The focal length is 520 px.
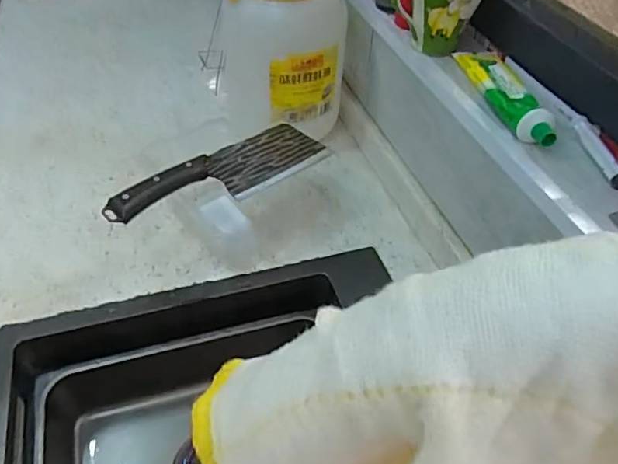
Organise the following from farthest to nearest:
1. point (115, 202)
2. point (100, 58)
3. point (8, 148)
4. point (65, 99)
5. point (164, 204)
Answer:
point (100, 58)
point (65, 99)
point (8, 148)
point (164, 204)
point (115, 202)

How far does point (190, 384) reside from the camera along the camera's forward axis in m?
0.638

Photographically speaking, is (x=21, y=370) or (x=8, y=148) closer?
(x=21, y=370)

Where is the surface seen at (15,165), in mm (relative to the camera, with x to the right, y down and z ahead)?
(-438, -98, 778)

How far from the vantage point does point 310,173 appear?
2.130ft

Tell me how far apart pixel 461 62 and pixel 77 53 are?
2.575 feet

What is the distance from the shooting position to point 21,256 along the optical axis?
2.143 ft

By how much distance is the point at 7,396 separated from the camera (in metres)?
0.531

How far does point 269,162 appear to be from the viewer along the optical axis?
65.4cm

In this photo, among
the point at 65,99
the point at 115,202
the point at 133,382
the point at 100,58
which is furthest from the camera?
the point at 100,58

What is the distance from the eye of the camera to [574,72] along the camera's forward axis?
1.902 feet

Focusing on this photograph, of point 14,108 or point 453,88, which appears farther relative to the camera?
point 14,108

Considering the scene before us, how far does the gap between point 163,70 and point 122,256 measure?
1.619 ft

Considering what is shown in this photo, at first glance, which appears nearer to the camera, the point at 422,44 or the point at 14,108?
the point at 422,44

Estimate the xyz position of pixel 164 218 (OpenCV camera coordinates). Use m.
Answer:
(-0.194, -0.019, 0.698)

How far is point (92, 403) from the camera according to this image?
61.9 centimetres

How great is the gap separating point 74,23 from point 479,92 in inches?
35.77

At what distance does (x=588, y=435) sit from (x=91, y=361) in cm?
55.9

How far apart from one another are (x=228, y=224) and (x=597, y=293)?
1.982 ft

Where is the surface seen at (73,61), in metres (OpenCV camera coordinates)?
(-0.462, -0.335, 1.021)

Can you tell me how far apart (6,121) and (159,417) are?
1.849 ft

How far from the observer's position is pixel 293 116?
774mm

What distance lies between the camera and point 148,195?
0.571 m
